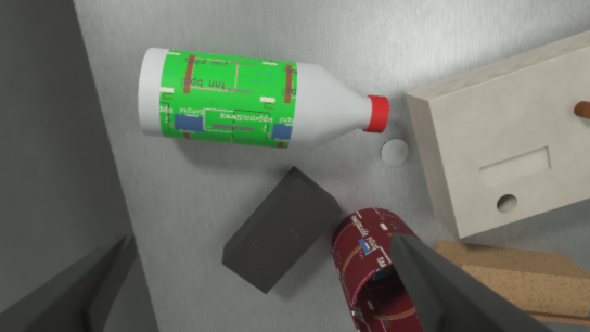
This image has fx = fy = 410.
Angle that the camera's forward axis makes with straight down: 18 deg
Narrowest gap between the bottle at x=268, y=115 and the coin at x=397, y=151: 3 cm
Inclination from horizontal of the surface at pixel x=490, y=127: 0 deg
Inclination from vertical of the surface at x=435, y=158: 0 deg
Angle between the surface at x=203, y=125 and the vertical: 62 deg
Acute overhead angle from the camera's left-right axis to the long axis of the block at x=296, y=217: 49 deg
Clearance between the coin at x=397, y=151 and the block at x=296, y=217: 6 cm
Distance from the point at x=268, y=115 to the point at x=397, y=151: 15 cm
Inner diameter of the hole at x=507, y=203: 2 cm
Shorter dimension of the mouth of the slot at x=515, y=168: 2 cm
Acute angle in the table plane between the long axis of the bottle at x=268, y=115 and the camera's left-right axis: 7 deg
